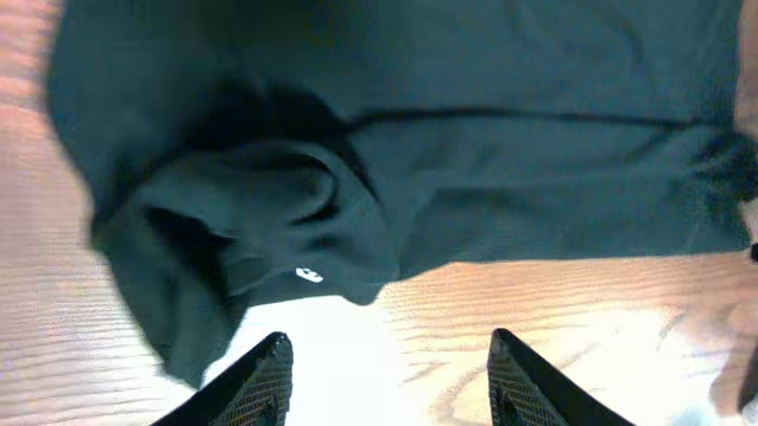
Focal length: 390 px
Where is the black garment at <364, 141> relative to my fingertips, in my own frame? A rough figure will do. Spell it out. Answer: left by one centimetre; up by zero centimetres; forward by nineteen centimetres
